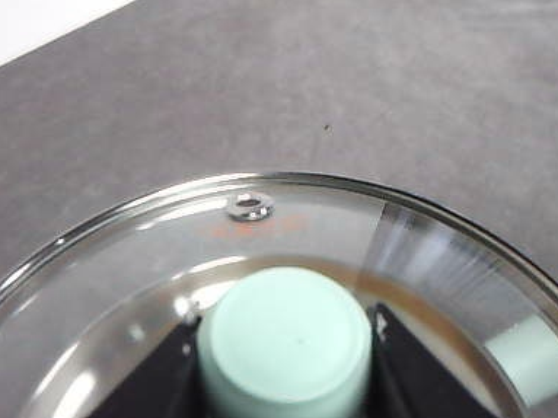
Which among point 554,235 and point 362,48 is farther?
point 362,48

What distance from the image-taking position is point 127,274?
173 millimetres

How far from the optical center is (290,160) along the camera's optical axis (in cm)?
51.2

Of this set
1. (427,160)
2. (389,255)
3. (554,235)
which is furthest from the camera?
(427,160)

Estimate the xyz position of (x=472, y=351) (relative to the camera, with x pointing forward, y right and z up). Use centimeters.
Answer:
(17.0, 4.9, -3.6)

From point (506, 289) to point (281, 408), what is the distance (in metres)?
0.093

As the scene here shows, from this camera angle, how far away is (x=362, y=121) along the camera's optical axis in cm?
54.9

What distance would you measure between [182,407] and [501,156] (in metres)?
0.468

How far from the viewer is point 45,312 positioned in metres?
0.166

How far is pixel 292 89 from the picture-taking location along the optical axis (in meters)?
0.582

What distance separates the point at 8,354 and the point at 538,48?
597 millimetres

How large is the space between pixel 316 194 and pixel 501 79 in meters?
0.458

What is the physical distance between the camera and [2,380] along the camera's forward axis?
0.157 m

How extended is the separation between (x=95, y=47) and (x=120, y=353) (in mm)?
520

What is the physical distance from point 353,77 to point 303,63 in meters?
0.050

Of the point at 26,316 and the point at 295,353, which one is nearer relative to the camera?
the point at 295,353

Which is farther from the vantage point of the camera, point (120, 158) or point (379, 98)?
point (379, 98)

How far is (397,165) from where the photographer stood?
0.509 metres

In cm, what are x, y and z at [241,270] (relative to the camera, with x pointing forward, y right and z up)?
(17.6, -1.0, -1.6)

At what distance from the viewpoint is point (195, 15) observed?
2.216ft

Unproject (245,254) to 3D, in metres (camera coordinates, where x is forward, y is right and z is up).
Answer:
(0.178, -0.009, -0.012)

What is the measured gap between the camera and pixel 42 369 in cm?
16.2

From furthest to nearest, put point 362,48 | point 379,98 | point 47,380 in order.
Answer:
point 362,48 > point 379,98 > point 47,380
